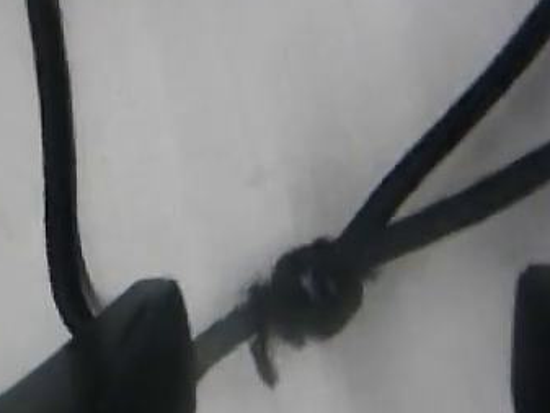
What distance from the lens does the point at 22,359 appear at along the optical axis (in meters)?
0.24

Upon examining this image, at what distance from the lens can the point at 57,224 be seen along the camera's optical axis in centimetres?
22.5

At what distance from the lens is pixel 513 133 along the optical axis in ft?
0.59

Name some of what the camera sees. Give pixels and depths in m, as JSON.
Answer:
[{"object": "knot", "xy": [310, 289], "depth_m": 0.194}]

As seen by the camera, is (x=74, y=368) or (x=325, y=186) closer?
(x=74, y=368)

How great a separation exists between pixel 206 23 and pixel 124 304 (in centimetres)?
10.8

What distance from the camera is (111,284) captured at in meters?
0.22

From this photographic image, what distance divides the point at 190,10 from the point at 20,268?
0.291 feet

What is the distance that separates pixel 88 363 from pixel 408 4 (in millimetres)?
120

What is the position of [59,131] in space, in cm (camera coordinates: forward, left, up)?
(21.9, 5.7, 2.0)

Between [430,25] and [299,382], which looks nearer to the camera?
[430,25]

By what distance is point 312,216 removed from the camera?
20.0cm

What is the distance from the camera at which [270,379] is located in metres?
0.21

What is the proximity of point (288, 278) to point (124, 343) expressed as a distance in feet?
0.34

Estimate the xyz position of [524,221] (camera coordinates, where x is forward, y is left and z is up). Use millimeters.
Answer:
(182, -57, -3)

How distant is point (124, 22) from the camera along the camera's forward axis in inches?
8.16

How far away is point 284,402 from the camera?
213 millimetres

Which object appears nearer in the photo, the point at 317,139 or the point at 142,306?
the point at 142,306
